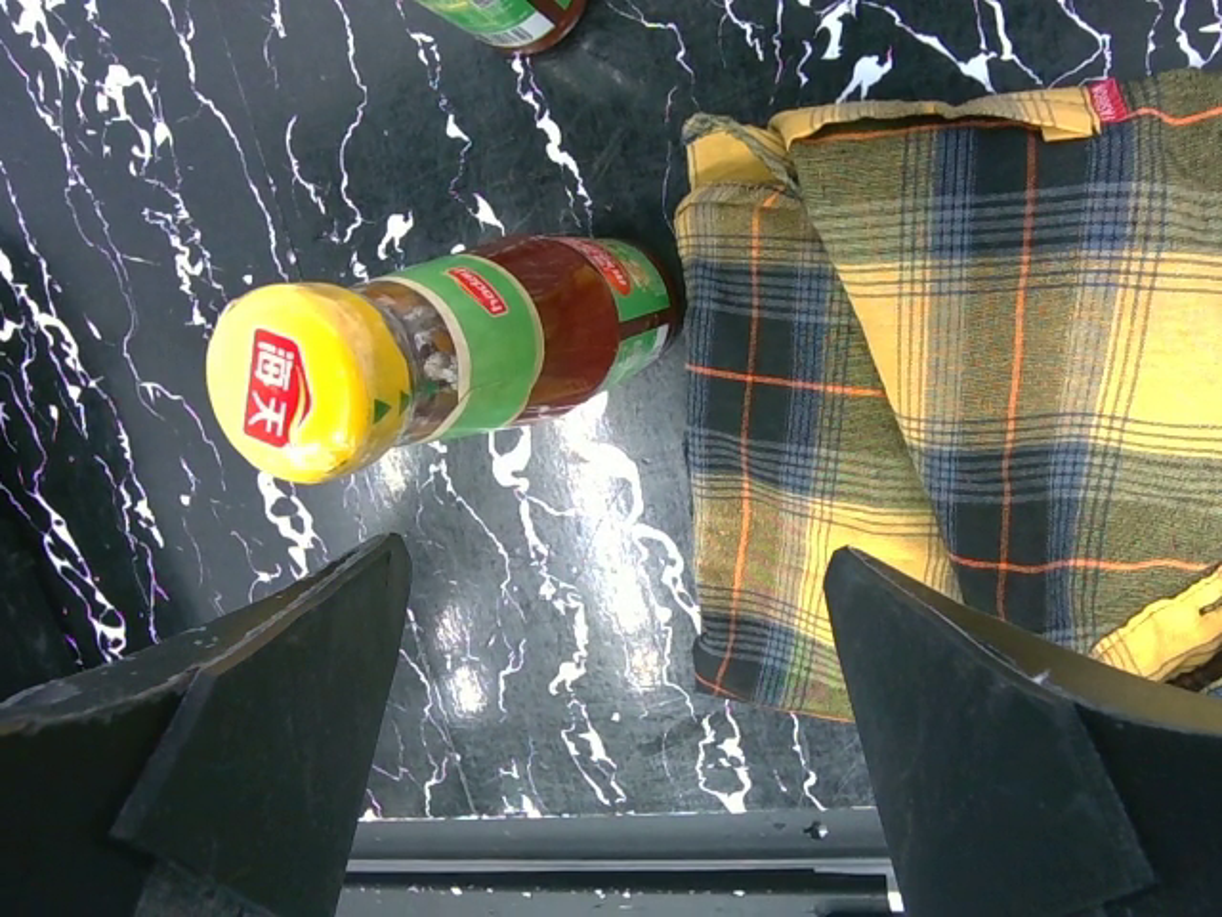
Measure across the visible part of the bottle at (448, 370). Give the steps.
Real size ≈ 3.7 cm
Endpoints: (427, 262), (461, 434)
Apparent size = √((461 − 427)² + (434 − 262)²) = 175 px
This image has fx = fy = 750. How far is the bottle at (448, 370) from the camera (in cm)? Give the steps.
Distance = focal length × real size ÷ apparent size = 750 × 3.7 ÷ 175 = 15.9 cm
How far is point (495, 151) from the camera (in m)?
0.29
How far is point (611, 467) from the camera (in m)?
0.31
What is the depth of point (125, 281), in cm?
36.1
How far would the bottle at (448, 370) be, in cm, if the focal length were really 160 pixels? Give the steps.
Distance = focal length × real size ÷ apparent size = 160 × 3.7 ÷ 175 = 3.4 cm
